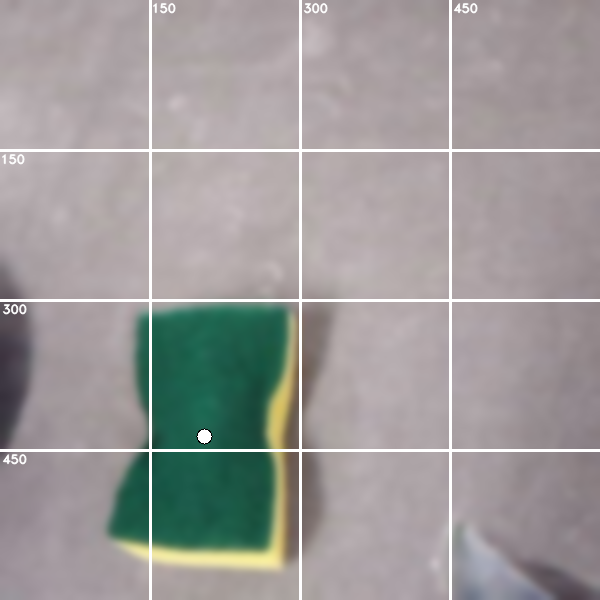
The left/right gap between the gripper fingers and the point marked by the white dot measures 0.7 centimetres to the right.
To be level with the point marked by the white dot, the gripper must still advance 17.8 centimetres.
